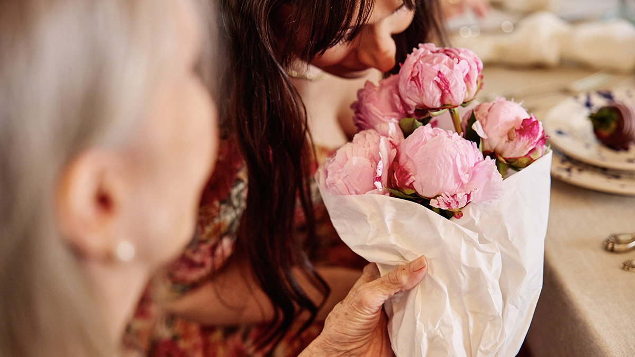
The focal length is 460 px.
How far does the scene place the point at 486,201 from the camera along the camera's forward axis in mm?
486

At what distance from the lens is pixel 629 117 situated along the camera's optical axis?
763 mm

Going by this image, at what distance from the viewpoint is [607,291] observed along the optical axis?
566 millimetres

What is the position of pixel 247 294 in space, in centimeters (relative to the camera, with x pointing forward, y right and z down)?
(87, -13, 22)

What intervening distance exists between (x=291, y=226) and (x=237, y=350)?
249 millimetres

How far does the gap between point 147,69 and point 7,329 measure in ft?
0.74

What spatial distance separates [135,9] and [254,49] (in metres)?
0.27

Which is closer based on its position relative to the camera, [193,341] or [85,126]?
[85,126]

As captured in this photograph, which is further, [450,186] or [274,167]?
[274,167]

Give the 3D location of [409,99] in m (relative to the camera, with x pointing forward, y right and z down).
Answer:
(0.55, 0.11, -0.09)

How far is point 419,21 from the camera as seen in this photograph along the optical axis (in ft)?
2.59

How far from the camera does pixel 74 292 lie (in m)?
0.36

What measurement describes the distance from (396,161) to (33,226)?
346 mm

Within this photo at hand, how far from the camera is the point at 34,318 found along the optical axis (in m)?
0.35

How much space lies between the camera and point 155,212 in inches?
17.4

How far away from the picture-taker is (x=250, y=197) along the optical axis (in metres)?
0.78

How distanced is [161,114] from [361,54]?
13.3 inches

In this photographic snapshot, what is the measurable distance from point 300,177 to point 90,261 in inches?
16.6

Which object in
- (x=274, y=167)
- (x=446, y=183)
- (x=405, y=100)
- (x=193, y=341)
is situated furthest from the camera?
(x=193, y=341)

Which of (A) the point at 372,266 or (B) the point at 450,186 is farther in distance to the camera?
(A) the point at 372,266

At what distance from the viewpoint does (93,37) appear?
33cm

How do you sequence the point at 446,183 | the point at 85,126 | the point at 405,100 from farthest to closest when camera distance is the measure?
the point at 405,100, the point at 446,183, the point at 85,126

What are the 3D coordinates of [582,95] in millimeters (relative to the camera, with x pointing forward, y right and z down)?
(901, 520, -163)
